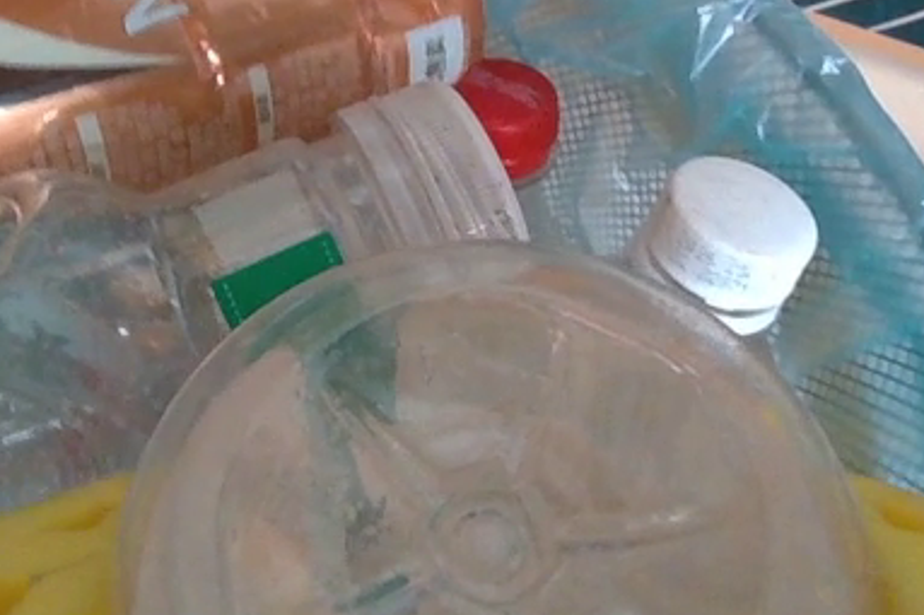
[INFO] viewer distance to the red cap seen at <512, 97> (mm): 217
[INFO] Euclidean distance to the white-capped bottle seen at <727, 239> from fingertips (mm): 92
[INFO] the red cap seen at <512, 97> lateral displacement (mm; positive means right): +8
